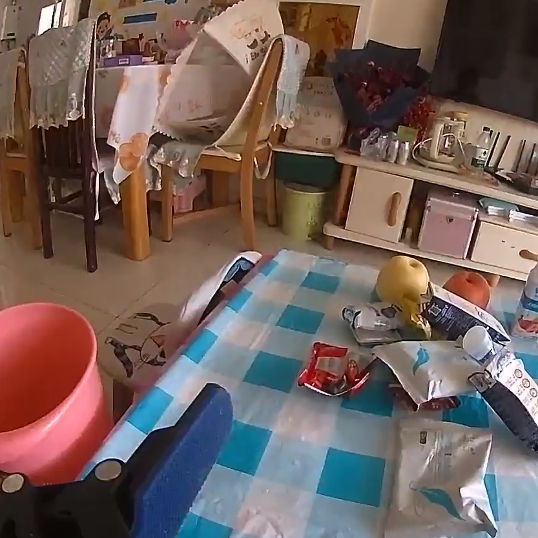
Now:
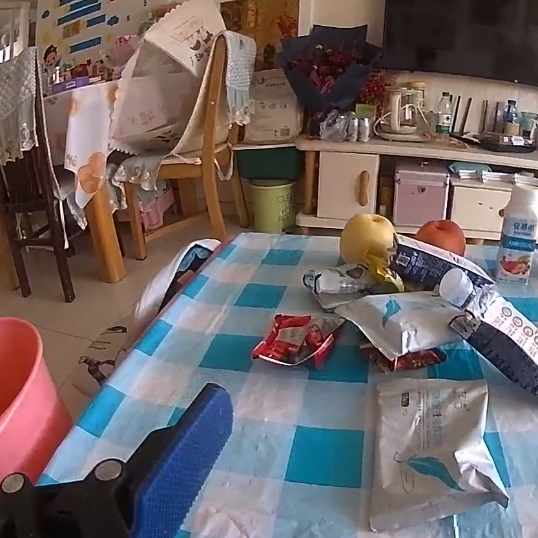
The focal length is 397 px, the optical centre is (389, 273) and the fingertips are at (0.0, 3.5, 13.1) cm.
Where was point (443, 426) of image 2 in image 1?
[452, 465]
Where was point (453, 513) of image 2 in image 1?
[451, 536]
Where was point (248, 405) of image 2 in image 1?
[288, 424]
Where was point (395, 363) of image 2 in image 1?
[419, 405]
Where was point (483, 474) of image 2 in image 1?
[480, 509]
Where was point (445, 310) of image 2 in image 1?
[466, 363]
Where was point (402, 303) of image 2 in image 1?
[430, 353]
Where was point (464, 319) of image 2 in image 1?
[482, 376]
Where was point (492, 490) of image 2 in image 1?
[485, 522]
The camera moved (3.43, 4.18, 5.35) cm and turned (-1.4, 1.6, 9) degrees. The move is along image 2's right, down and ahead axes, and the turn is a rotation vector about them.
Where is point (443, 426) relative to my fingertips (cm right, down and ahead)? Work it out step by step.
Match in image 1: (452, 465)
Lens distortion: too large to triangulate
Depth ~ 29.2 cm
Right of the camera ~ 4.2 cm
Down from the camera ~ 12.0 cm
Offset = (right, down, depth) - fingertips = (4.2, 12.0, 29.2) - (0.0, 3.5, 13.1) = (4.2, 8.5, 16.1) cm
Would the fingertips close on that exact spot? no
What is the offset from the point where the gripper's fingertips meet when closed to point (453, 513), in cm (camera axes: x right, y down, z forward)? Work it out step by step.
Match in image 1: (451, 536)
Lens distortion: too large to triangulate
Depth ~ 22.7 cm
Right of the camera ~ 4.2 cm
Down from the camera ~ 16.0 cm
Offset = (right, down, depth) - fingertips = (4.2, 16.0, 22.7) - (0.0, 3.5, 13.1) = (4.2, 12.5, 9.6) cm
Would the fingertips close on that exact spot? no
